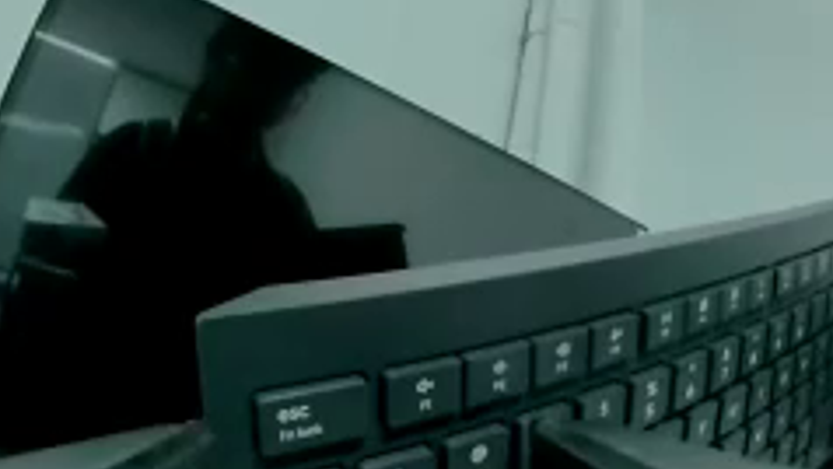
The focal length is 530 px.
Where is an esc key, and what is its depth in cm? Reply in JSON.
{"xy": [302, 421], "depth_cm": 8.6}
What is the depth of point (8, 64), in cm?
42.8
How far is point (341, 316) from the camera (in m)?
0.092
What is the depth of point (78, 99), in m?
0.269
